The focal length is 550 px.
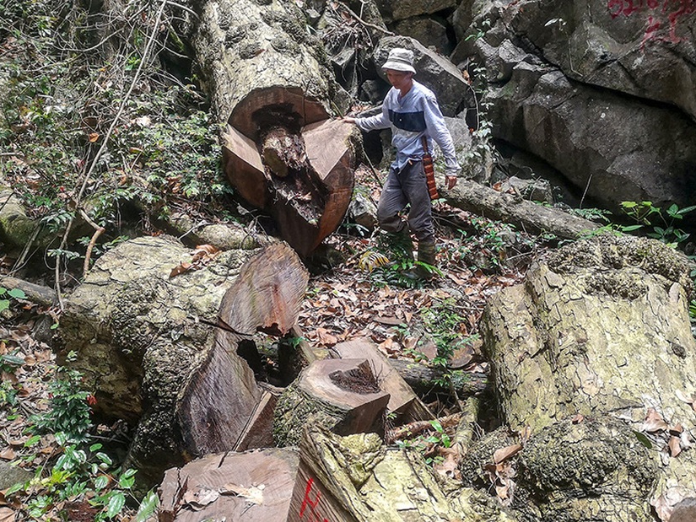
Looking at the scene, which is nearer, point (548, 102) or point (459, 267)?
point (459, 267)

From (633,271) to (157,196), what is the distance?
3.99 metres

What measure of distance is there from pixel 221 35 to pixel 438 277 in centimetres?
347

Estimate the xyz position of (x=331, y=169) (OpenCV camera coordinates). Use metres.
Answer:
(-0.15, -0.83, 4.91)

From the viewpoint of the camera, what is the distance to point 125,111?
19.0 feet

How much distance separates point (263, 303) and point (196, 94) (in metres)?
3.95

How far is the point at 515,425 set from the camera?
2.92m

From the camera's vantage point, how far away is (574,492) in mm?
2301

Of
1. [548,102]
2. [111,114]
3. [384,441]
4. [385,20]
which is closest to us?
[384,441]

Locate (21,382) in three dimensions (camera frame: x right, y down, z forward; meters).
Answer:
(-2.42, 0.90, 4.11)

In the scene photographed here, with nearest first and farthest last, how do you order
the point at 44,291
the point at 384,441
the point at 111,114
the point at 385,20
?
the point at 384,441 → the point at 44,291 → the point at 111,114 → the point at 385,20

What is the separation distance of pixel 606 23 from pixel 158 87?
5255 millimetres

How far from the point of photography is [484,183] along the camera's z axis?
693 centimetres

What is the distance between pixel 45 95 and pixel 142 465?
4.80 m

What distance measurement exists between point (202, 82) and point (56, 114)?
159 centimetres

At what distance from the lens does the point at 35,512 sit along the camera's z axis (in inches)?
114

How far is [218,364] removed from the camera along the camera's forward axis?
3.07 metres

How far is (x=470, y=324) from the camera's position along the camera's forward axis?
4579 mm

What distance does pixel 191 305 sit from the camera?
3178mm

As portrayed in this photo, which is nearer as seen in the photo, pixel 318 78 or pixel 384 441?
pixel 384 441

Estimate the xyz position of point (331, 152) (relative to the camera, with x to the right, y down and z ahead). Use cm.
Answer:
(-15, -100, 500)

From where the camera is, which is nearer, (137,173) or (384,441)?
(384,441)

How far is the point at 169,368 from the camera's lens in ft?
9.76
